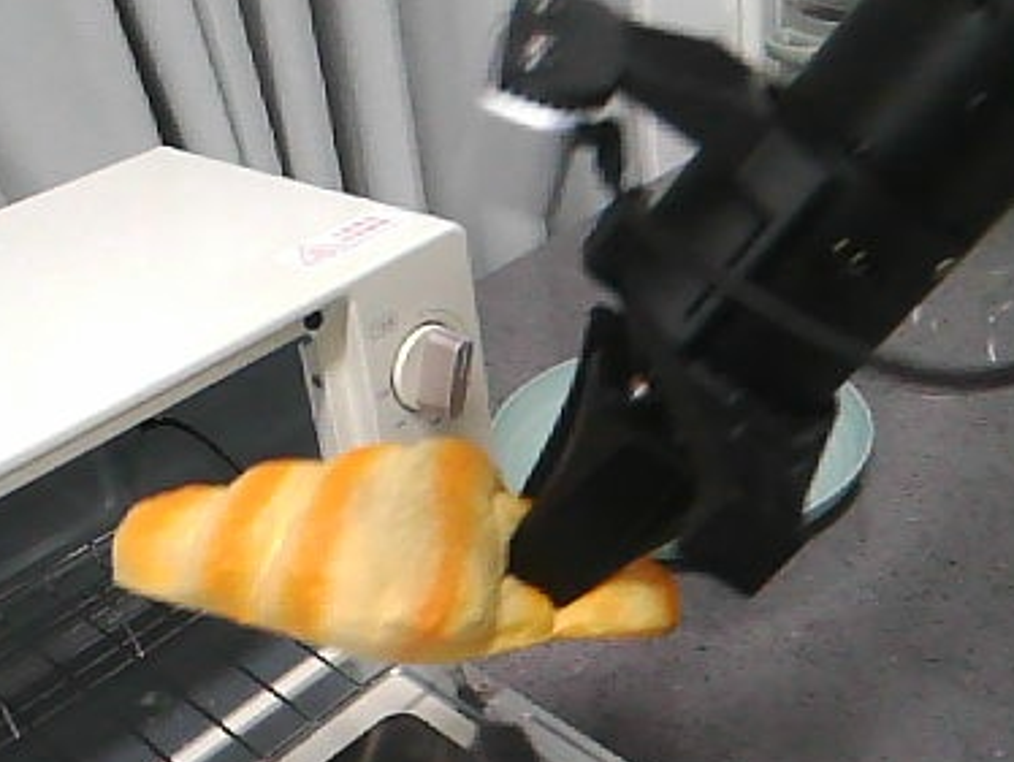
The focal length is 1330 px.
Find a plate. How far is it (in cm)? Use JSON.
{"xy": [527, 416], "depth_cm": 73.7}
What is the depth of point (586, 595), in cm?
34.4
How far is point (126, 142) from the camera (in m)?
0.728
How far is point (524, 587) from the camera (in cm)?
34.3
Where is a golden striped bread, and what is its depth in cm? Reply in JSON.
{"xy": [364, 551], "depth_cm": 32.8}
